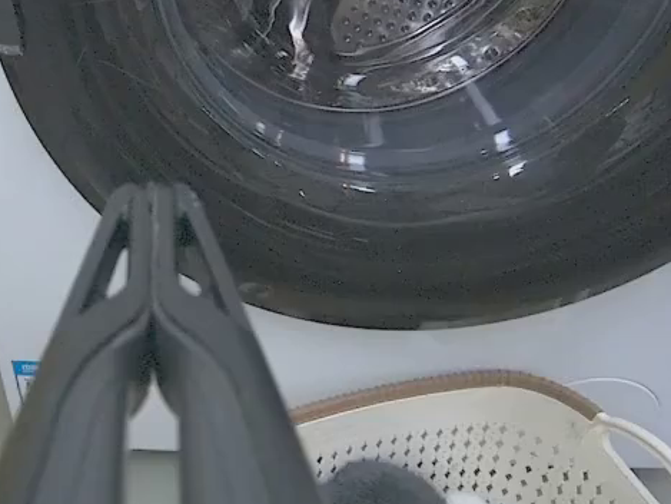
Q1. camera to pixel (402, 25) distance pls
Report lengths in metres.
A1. 0.481

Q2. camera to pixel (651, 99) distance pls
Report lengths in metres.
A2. 0.450

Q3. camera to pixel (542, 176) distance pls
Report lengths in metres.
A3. 0.481

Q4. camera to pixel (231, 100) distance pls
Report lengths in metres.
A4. 0.477

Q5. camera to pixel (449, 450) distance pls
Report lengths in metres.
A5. 0.633

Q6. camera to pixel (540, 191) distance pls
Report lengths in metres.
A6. 0.481

